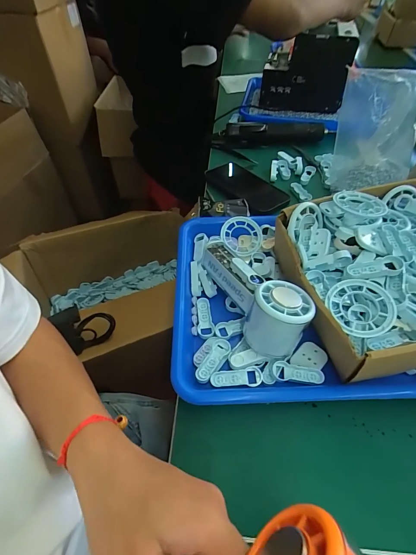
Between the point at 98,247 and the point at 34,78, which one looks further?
the point at 34,78

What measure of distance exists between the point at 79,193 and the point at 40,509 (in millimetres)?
1414

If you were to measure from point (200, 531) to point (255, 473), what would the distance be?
4.94 inches

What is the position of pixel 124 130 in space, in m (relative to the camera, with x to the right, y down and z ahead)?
(-0.299, -0.525, 1.030)

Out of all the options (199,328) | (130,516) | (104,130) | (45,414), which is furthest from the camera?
(104,130)

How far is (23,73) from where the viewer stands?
101.8 cm

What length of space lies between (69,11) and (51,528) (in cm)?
142.9

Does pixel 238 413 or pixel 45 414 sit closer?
pixel 45 414

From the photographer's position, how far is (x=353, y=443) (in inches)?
10.32

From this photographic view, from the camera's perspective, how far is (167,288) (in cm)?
64.6

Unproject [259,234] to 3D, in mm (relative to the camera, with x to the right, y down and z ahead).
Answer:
(71, -59, 397)

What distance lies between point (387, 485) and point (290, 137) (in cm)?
54.7

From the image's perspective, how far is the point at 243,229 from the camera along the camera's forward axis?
407mm

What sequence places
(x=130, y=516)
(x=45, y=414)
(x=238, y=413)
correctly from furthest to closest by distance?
(x=238, y=413)
(x=45, y=414)
(x=130, y=516)

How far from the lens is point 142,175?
4.102 ft

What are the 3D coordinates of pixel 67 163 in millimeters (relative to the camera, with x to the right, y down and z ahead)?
(-645, -520, 1319)

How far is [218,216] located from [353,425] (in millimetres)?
297

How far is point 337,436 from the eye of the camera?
26.5cm

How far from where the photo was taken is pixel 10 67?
99.6 cm

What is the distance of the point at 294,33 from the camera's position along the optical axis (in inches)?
21.32

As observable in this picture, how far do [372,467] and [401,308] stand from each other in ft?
0.461

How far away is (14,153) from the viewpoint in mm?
973

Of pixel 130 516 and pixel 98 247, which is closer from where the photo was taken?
pixel 130 516
